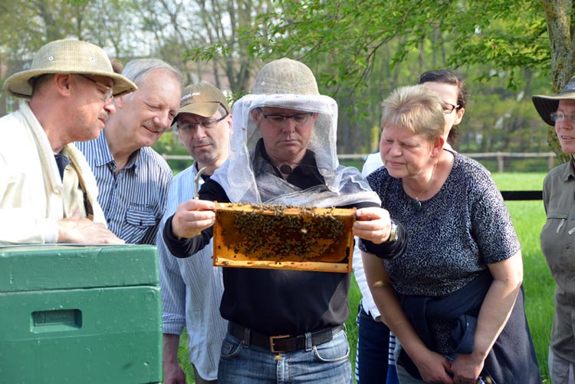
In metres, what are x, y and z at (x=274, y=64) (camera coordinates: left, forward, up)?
(0.05, 2.76, 0.53)

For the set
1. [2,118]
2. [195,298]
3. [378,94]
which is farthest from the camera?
[378,94]

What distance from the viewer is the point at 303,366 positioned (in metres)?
2.57

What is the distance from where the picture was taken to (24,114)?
8.54 ft

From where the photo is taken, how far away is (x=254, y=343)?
2.58 m

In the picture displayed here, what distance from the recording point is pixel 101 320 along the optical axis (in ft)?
6.68

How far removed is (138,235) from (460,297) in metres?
1.70

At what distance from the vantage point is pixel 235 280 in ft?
8.61

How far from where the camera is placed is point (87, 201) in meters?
2.78

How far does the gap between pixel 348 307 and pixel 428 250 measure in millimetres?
411

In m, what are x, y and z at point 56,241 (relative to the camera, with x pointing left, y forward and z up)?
(0.81, 2.32, -0.17)

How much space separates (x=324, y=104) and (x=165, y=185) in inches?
53.6

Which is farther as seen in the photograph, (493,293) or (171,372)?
(171,372)

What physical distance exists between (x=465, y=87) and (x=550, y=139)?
170 cm

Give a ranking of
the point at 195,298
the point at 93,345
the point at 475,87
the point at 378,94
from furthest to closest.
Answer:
1. the point at 475,87
2. the point at 378,94
3. the point at 195,298
4. the point at 93,345

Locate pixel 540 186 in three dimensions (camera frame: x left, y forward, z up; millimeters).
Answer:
(-8093, 21094, 184)

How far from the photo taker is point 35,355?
6.50 feet

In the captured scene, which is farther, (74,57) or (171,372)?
(171,372)

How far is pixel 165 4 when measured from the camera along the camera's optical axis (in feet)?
84.6

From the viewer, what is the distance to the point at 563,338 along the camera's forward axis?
3568 mm

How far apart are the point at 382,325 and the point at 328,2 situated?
371 cm

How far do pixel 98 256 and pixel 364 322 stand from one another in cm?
186

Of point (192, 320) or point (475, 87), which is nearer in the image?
point (192, 320)
